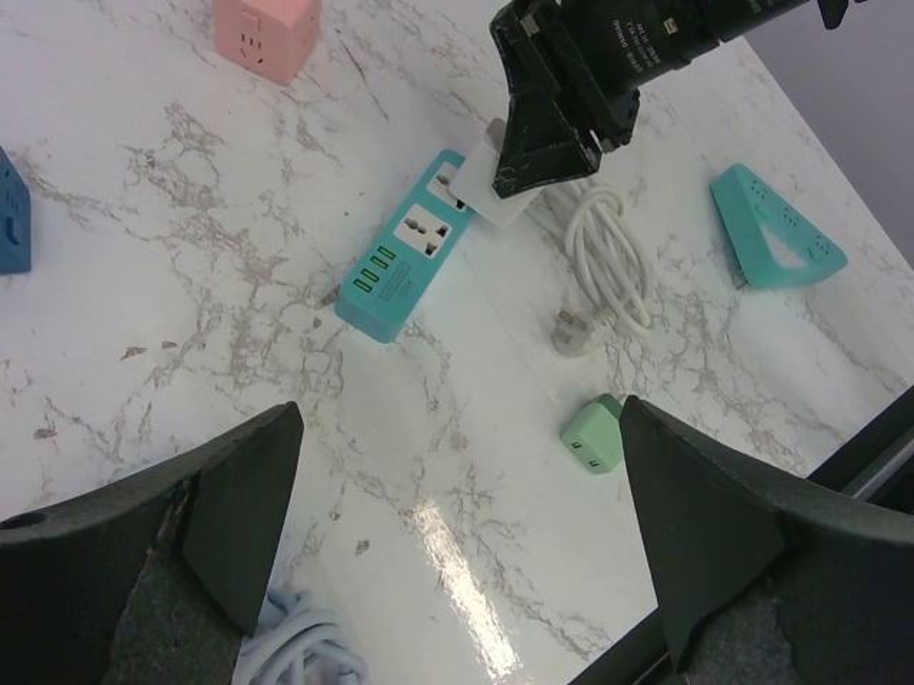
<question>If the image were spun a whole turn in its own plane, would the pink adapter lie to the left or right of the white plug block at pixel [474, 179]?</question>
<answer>left</answer>
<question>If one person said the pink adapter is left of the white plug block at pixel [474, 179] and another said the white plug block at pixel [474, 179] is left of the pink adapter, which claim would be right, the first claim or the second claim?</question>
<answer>the first claim</answer>
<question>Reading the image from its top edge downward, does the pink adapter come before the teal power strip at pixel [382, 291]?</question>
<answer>yes</answer>
